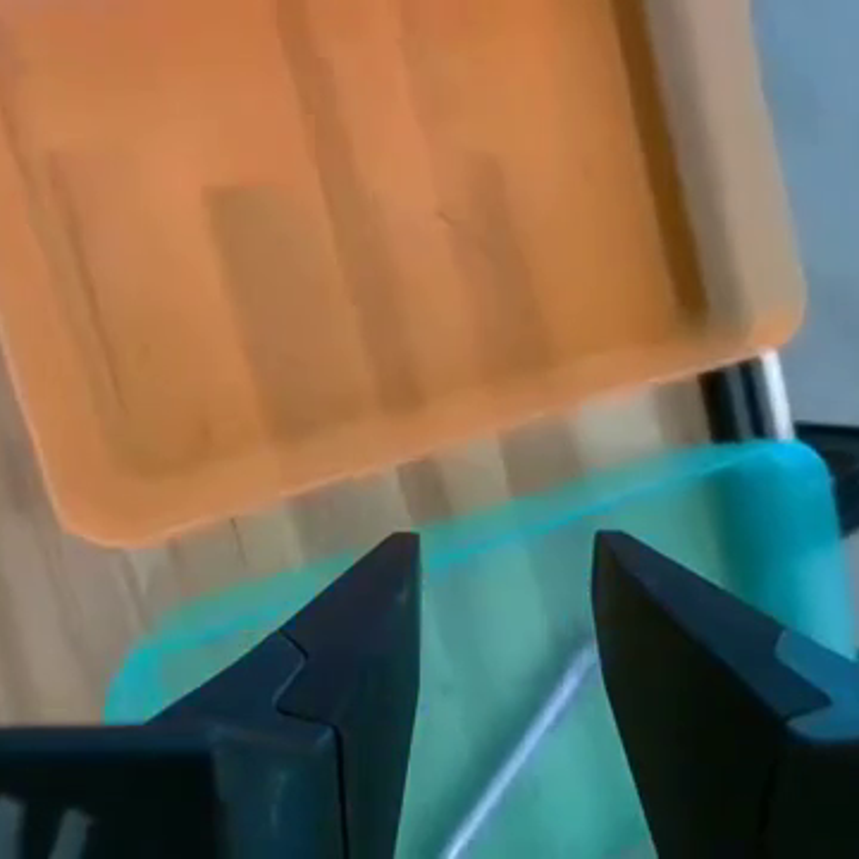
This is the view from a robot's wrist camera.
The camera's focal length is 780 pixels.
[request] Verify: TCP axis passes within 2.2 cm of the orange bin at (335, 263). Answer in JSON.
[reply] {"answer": false}
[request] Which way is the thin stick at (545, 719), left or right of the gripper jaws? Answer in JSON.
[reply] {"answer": "right"}
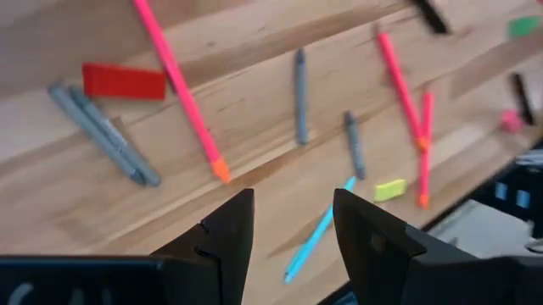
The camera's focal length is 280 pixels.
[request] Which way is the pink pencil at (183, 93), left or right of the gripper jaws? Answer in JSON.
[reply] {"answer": "left"}
